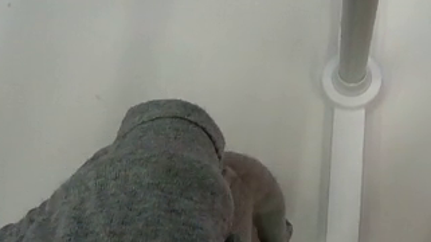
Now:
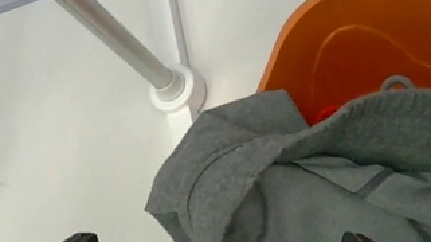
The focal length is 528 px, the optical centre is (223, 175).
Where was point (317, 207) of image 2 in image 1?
out of view
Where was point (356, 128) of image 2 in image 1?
out of view
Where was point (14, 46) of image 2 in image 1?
out of view
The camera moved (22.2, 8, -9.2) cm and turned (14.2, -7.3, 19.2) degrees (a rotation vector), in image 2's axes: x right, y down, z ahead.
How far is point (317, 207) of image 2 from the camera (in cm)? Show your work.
In image 1: out of view, so can't triangulate
Estimated depth ≈ 32.7 cm
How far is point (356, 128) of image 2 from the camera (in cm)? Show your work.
In image 1: out of view, so can't triangulate
Estimated depth ≈ 31.9 cm
